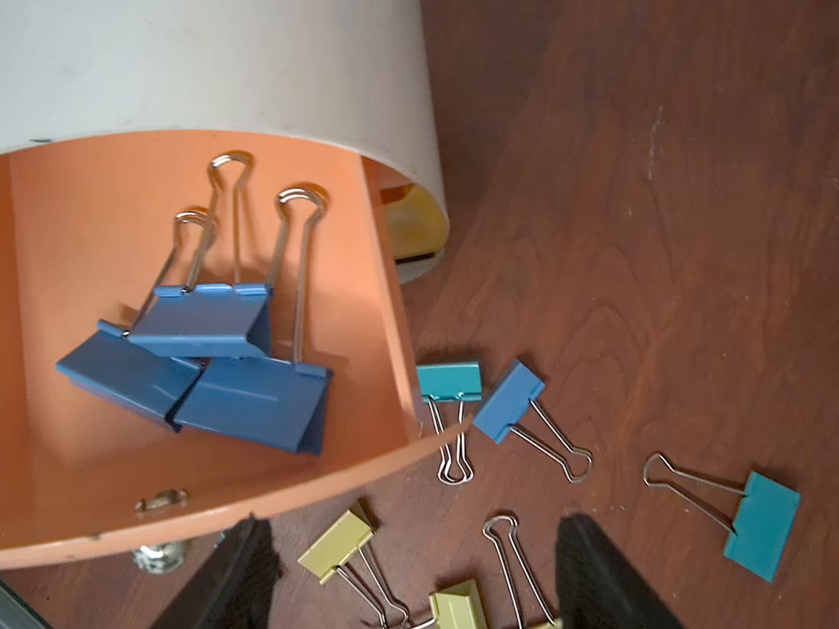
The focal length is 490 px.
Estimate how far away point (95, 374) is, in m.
0.193
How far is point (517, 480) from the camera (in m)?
0.335
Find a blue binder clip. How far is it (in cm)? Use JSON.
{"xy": [520, 387], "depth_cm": 33.4}
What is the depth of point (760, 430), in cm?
30.9
